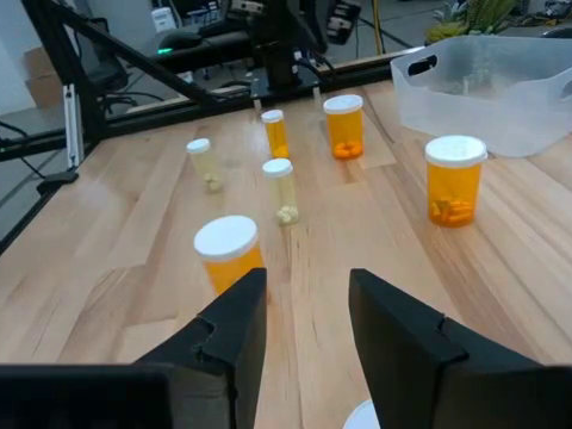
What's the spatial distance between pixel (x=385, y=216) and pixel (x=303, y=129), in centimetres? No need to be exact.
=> Roughly 26 cm.
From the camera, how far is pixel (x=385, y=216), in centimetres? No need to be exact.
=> Roughly 36 cm.
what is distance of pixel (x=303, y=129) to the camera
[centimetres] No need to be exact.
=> Roughly 57 cm.
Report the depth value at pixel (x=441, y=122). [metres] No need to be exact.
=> Roughly 0.46 m.
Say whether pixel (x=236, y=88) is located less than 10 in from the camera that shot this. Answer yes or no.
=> No.
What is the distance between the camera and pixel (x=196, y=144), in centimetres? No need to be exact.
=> Roughly 43 cm.
